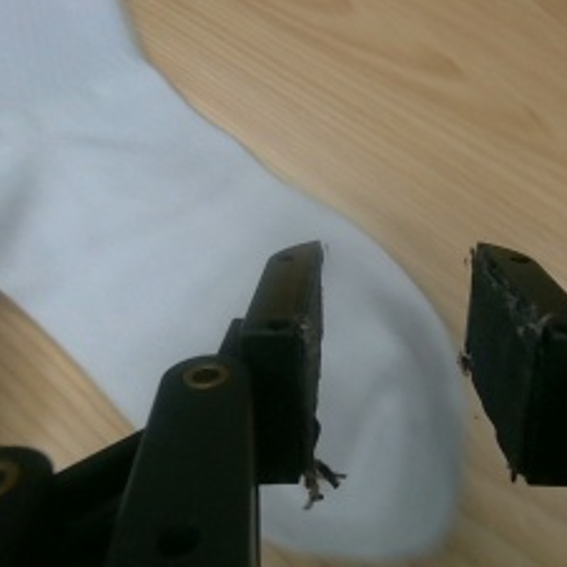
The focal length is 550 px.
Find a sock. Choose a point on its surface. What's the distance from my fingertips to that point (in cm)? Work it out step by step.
Where the fingertips would meet: at (385, 297), depth ~ 11.2 cm
Sock: at (106, 204), depth ~ 17.5 cm
Forward = object depth - fingertip depth = 17.5 - 11.2 = 6.3 cm
Right of the fingertips ~ -8.5 cm
Down from the fingertips ~ -2.6 cm
Straight-line distance = sqrt(forward**2 + right**2 + down**2) = sqrt(6.3**2 + (-8.5)**2 + (-2.6)**2) = 10.9 cm
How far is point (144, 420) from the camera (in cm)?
15.3
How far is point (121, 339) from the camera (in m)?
0.16
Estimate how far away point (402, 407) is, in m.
0.16
